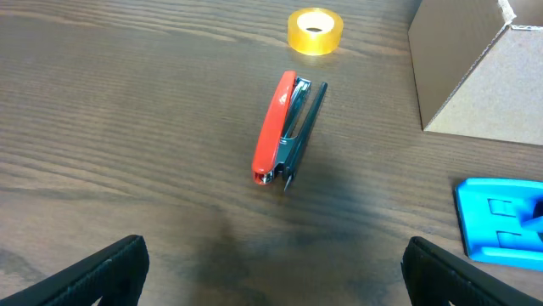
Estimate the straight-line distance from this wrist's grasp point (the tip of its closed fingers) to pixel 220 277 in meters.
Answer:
0.09

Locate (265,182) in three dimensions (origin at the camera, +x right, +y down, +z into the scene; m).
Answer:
(-0.006, 0.020, 0.198)

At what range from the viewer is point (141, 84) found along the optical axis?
0.834 feet

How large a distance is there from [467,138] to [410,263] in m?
0.18

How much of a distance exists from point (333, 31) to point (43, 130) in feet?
0.89

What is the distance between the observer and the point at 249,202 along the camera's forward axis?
0.20 m

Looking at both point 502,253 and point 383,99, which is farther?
point 383,99

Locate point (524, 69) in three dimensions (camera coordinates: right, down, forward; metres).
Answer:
(0.150, -0.050, 0.163)

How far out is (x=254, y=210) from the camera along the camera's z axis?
0.19m

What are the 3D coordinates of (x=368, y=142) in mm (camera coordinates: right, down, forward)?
(76, -9, 223)

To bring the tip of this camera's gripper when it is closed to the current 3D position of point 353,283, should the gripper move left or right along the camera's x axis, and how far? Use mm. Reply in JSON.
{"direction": "right", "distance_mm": 50}

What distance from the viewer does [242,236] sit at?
0.18 m

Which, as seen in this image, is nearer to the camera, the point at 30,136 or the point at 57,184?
the point at 57,184

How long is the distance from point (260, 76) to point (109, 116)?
137 millimetres

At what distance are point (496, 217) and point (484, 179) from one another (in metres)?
0.03

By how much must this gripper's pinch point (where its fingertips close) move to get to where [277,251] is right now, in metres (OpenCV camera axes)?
(0.003, 0.030, 0.084)

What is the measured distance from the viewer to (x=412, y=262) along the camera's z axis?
0.298 feet

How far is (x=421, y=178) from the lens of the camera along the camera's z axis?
206 mm

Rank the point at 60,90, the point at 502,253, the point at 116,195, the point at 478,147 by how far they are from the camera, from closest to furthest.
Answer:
the point at 502,253
the point at 116,195
the point at 478,147
the point at 60,90

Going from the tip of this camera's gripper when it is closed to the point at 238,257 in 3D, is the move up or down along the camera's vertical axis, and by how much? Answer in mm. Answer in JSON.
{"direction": "down", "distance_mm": 33}

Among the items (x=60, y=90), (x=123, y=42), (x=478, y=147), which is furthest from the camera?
(x=123, y=42)

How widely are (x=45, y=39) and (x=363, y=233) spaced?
1.190 feet

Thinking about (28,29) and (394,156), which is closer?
(394,156)

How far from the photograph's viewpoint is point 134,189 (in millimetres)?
201

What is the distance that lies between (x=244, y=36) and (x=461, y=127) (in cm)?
21.9

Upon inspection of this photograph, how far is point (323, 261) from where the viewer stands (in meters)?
0.18

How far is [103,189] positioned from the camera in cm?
20.1
